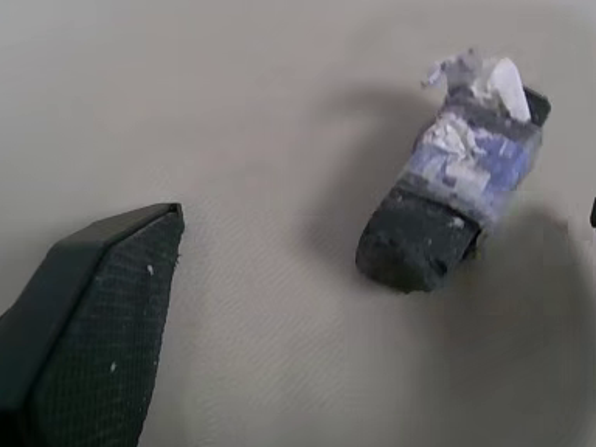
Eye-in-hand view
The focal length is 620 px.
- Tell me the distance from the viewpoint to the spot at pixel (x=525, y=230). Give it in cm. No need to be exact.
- Close to 11 cm.
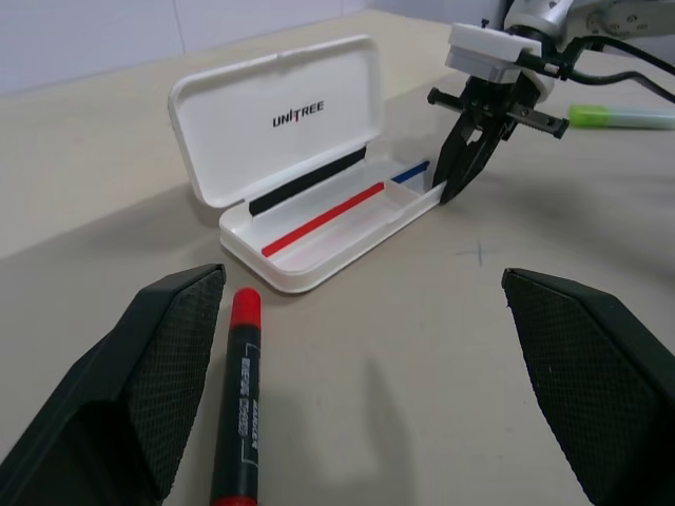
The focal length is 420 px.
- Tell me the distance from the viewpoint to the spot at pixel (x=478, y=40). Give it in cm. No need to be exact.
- Close to 27 cm.
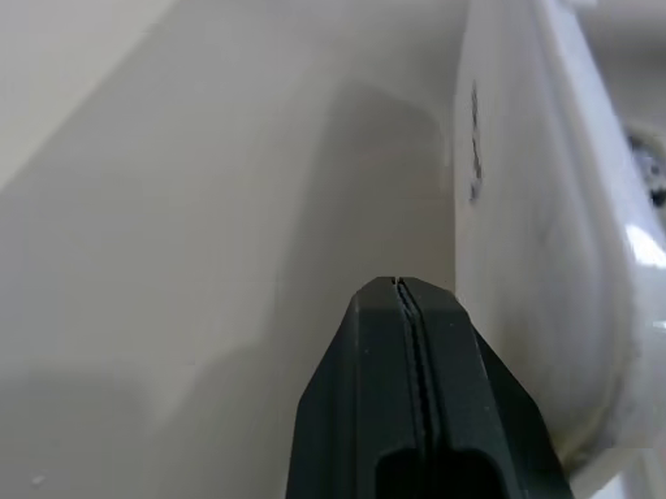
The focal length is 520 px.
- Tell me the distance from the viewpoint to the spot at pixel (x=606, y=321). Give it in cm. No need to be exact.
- Close to 6 cm.
